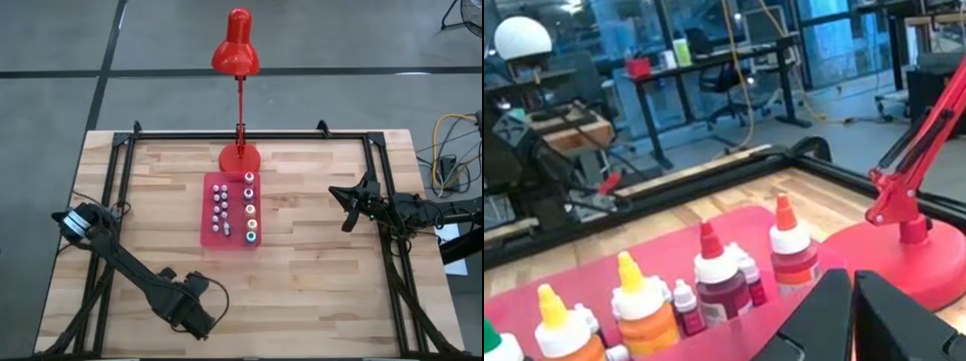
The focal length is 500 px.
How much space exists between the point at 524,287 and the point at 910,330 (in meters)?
0.602

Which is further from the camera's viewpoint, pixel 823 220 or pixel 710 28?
pixel 710 28

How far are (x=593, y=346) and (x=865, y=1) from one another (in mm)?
4626

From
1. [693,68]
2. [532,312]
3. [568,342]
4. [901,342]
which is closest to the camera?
[901,342]

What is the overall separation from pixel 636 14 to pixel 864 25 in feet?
6.411

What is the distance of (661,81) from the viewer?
13.495 feet

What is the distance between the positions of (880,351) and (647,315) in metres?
0.291

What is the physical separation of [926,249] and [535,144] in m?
0.516

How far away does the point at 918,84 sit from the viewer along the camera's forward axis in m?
3.425

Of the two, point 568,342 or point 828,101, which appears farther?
point 828,101

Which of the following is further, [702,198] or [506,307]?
[702,198]

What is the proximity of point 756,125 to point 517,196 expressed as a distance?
3.823m

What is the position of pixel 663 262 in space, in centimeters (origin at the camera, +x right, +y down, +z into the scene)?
(-6.1, 8.5, 53.2)

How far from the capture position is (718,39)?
4.167 metres

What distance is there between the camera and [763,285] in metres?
0.463

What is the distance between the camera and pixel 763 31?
4.253 m

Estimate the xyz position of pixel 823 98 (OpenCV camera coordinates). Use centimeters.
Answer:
(92.1, -75.4, 462.1)

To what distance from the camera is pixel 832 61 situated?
456.9 centimetres

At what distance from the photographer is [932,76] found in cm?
325.7

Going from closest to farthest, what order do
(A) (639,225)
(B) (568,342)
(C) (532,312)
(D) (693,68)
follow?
(B) (568,342), (C) (532,312), (A) (639,225), (D) (693,68)

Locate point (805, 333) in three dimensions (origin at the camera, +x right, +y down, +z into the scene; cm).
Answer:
(1.2, 2.3, 7.2)

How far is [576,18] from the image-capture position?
4.116 meters

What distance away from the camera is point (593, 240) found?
73.0 cm
